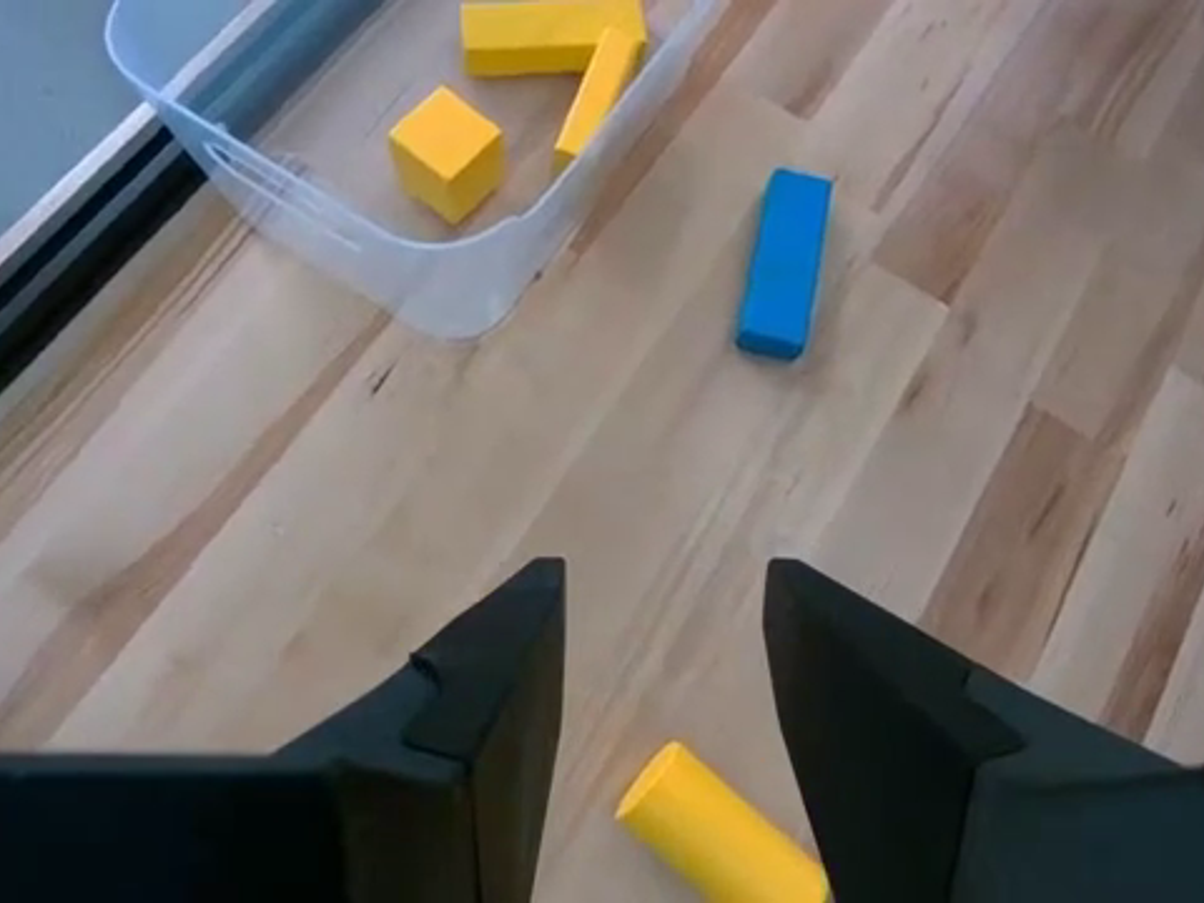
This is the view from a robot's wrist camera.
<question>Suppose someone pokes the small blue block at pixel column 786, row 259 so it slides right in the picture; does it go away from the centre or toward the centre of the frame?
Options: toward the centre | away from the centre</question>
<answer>away from the centre</answer>
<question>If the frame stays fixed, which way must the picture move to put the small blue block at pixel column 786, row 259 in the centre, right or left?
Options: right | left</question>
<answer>left</answer>
